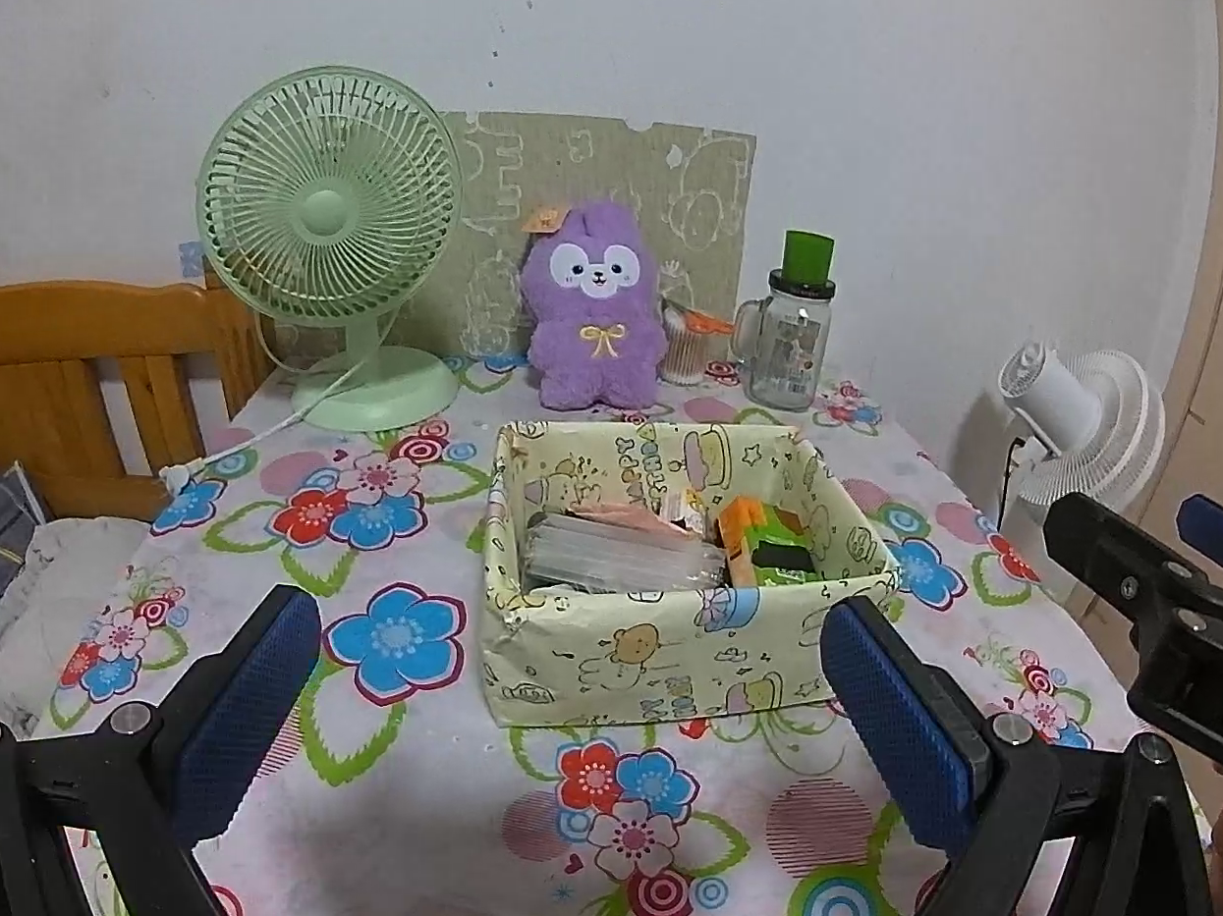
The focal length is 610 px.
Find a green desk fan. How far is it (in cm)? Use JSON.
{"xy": [335, 243], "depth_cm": 41.8}
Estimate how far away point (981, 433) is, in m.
0.831
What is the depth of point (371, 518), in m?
0.426
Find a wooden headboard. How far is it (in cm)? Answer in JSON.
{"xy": [50, 391], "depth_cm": 62.7}
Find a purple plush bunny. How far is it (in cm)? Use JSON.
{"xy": [592, 319], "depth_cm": 57.4}
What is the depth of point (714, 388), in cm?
65.7
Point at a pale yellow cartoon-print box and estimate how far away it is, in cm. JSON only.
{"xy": [684, 621], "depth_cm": 23.5}
